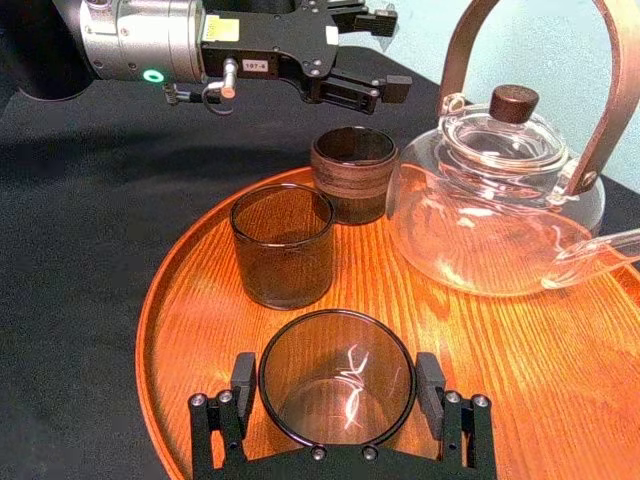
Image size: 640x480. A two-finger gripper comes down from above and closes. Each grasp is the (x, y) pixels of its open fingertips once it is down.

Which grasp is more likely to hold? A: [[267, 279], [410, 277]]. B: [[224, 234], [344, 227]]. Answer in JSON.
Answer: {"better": "B", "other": "finger_hits_object"}

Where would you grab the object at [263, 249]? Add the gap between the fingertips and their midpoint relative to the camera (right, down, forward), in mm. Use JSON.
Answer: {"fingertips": [[219, 252], [349, 239]], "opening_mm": 88, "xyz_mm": [-25, 0, 269]}

